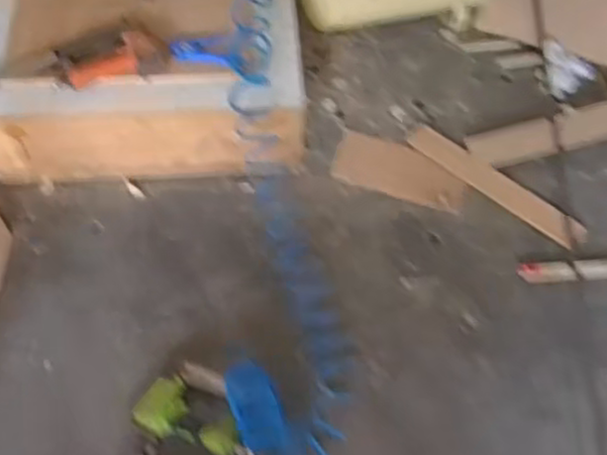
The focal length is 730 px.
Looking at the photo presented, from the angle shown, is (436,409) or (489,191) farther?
(489,191)

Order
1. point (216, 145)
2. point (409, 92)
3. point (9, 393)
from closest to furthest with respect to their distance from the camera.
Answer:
point (9, 393)
point (216, 145)
point (409, 92)

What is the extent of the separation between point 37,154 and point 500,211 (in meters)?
1.007

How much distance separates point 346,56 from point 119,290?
2.584ft

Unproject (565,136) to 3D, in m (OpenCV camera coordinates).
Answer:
(0.610, -0.213, 1.706)

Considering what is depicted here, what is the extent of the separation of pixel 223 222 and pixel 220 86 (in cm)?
30.5

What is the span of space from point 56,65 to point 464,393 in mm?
1041

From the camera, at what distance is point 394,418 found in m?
1.388

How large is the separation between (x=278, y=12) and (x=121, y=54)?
34.4 cm

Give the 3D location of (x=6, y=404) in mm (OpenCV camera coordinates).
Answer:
(-541, 322, 1344)

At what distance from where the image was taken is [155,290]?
5.057 ft

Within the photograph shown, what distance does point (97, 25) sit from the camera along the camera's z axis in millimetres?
1557

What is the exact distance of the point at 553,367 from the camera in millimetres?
1469

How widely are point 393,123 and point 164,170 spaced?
553 millimetres

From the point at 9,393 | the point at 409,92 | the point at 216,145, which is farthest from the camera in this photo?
the point at 409,92

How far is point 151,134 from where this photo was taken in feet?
5.025

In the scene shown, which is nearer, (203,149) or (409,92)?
(203,149)

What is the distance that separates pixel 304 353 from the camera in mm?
1410

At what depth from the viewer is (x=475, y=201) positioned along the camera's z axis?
63.89 inches

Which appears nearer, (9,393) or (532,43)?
(9,393)

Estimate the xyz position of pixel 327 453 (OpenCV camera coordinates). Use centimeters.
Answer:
(4.1, 39.8, 131.6)

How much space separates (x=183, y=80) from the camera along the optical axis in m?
1.488

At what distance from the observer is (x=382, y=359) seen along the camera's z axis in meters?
1.476
